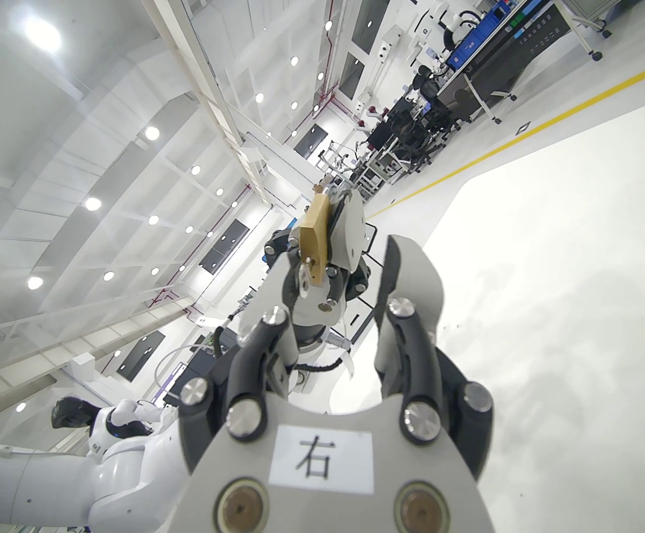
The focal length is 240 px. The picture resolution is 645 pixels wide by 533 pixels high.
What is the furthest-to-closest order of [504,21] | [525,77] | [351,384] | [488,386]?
[525,77] → [504,21] → [351,384] → [488,386]

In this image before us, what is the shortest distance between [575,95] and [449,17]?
2041mm

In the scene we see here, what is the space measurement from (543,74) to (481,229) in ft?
10.19

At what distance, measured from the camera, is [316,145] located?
6.40 meters

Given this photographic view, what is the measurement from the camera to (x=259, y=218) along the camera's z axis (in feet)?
20.97

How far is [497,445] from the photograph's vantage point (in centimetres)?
19.4

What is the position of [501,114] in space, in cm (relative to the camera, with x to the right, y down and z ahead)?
(192.7, -152.7, 253.3)

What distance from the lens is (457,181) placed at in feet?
8.15

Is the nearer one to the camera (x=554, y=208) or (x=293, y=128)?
(x=554, y=208)

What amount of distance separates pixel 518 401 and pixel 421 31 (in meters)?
4.34

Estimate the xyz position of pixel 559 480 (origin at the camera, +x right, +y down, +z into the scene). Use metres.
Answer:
(0.162, 0.159, 0.142)

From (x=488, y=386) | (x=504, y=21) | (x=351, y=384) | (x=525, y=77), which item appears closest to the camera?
(x=488, y=386)

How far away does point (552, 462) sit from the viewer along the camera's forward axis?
0.15m

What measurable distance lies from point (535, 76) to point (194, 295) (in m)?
7.26

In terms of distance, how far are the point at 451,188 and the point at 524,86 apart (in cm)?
136.8

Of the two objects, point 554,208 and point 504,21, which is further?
point 504,21

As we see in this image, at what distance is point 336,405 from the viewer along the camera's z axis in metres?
0.48

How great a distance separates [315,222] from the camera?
129 millimetres

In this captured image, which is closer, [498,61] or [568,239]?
[568,239]

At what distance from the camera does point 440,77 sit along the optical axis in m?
3.24

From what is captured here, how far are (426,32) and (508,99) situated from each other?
4.749ft

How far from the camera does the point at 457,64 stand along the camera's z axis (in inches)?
91.03

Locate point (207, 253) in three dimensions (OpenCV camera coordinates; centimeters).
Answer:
(-310.7, -1.0, 611.7)
